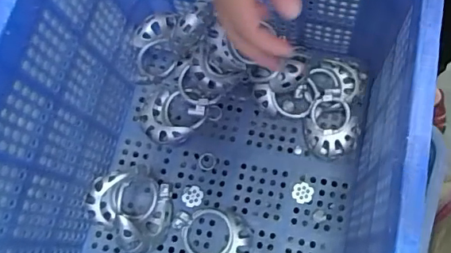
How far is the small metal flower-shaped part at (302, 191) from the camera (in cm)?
58.8
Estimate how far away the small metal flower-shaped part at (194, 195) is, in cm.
59.5
